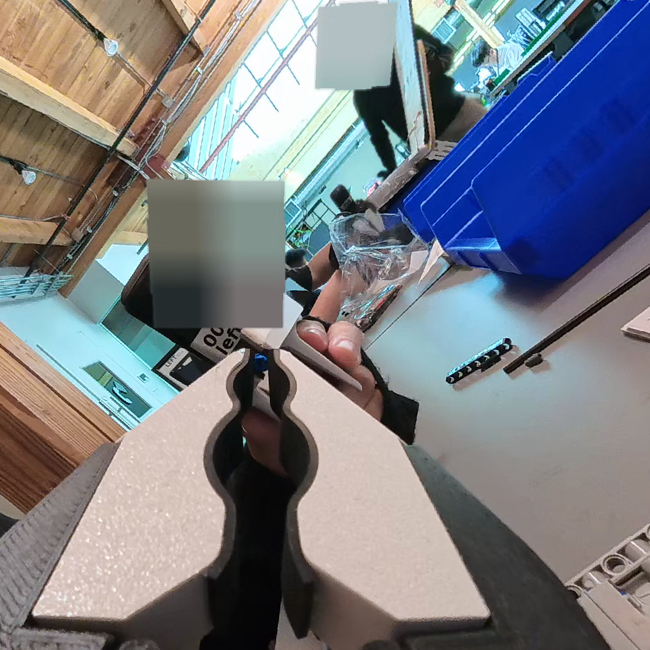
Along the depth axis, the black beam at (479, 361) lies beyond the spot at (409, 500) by 29.1 centimetres.
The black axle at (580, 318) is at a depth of 31.8 centimetres.
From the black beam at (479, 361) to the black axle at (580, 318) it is 7.4 centimetres.
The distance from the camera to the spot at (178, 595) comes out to 5.9 centimetres.
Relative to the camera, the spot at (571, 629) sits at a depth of 6.2 centimetres.
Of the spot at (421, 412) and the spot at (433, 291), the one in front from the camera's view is the spot at (421, 412).
